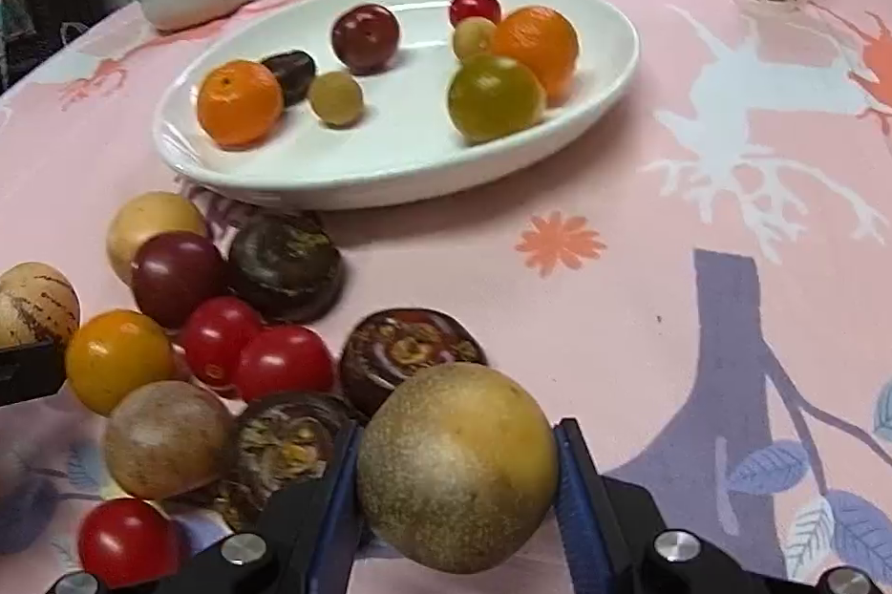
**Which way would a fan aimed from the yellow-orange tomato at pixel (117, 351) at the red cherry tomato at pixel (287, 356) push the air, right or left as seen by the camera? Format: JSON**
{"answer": "right"}

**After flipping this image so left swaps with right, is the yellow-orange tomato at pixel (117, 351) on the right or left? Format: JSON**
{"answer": "right"}

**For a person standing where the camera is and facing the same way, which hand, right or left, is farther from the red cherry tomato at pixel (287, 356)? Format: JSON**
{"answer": "right"}

